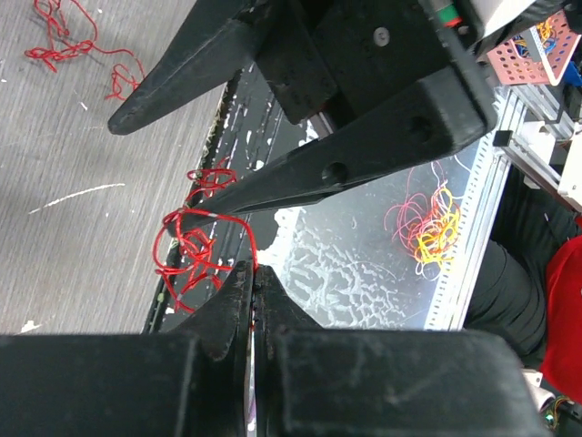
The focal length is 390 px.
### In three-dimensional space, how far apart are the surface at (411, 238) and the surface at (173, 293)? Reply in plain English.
Between the surface at (411, 238) and the surface at (173, 293), the distance is 37.7cm.

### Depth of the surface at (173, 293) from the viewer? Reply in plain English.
The photo places the surface at (173, 293) at a depth of 37.9cm.

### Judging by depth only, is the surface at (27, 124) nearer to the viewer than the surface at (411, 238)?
yes

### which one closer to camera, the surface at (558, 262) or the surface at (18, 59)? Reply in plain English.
Between the surface at (558, 262) and the surface at (18, 59), the one closer to the camera is the surface at (18, 59).

